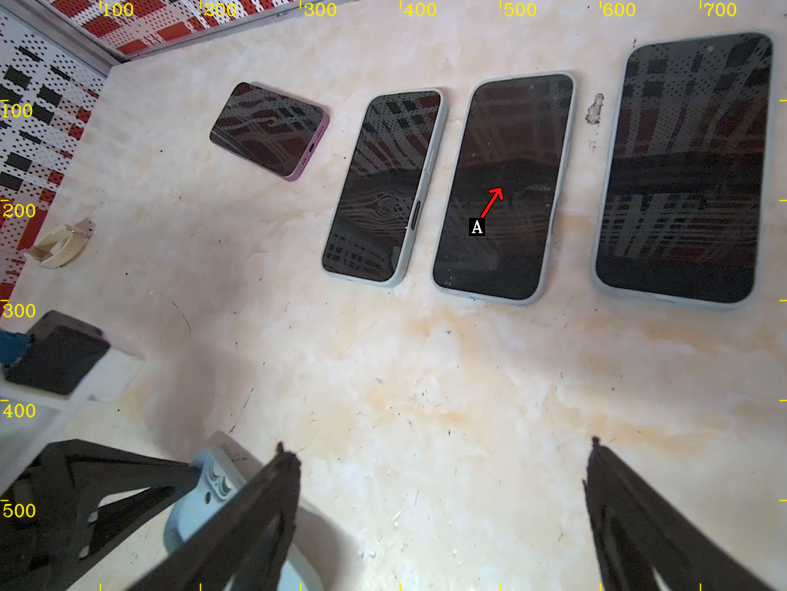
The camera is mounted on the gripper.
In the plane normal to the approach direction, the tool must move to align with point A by four centimetres to the right and four centimetres up.
